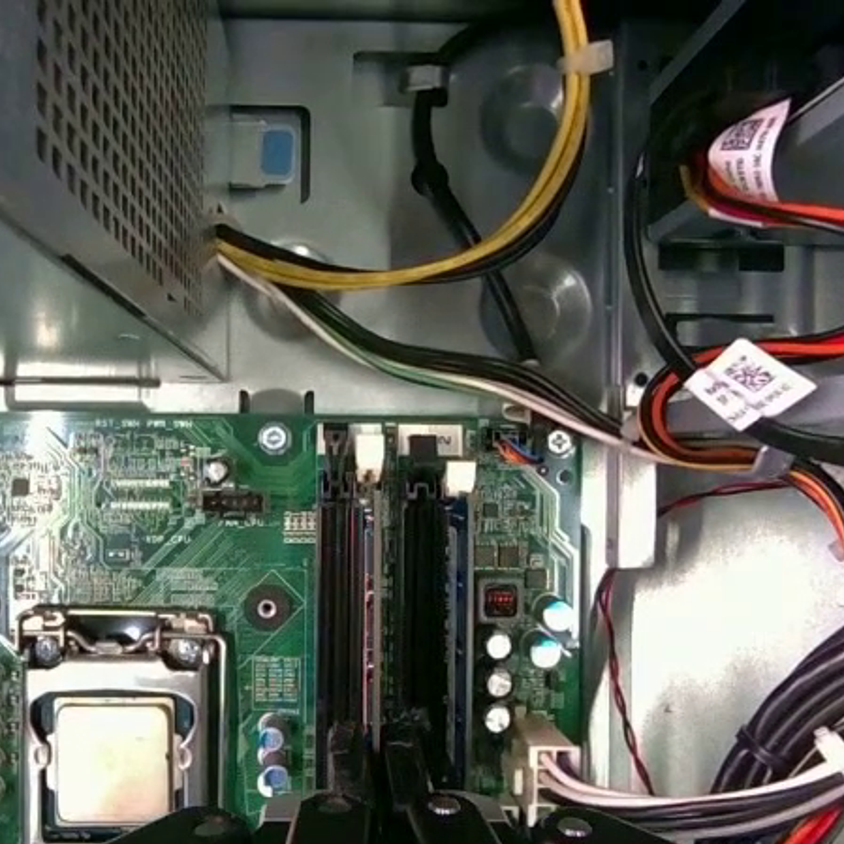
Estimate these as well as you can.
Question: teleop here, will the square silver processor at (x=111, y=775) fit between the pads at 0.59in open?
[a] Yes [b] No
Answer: b

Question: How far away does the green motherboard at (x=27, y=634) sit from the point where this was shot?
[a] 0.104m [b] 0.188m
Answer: b

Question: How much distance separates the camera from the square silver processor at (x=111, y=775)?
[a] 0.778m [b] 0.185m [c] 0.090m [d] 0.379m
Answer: b

